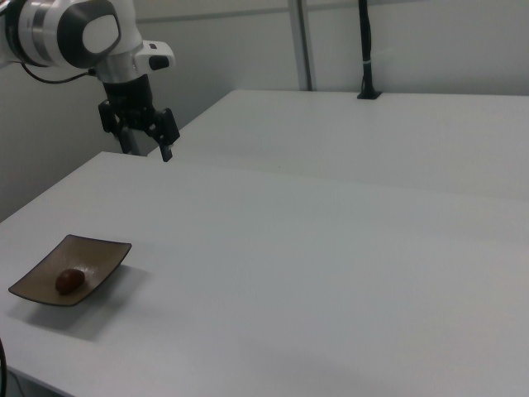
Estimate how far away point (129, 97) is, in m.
0.839
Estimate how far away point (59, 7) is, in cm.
68.1
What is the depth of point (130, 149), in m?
0.973
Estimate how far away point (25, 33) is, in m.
0.695
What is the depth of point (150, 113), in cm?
87.6
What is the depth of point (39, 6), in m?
0.693
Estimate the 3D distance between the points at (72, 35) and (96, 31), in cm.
3.6
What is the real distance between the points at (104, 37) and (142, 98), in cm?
14.8
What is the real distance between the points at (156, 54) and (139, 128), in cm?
14.6
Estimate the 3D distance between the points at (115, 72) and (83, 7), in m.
0.127
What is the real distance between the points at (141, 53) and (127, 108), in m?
0.098
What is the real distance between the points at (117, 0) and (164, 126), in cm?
21.6
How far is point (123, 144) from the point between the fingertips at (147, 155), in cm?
4.9
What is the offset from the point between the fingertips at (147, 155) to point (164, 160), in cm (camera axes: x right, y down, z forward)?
3.9, 1.2, -2.8
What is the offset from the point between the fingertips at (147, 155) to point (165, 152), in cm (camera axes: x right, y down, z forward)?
4.2, -0.1, -3.6
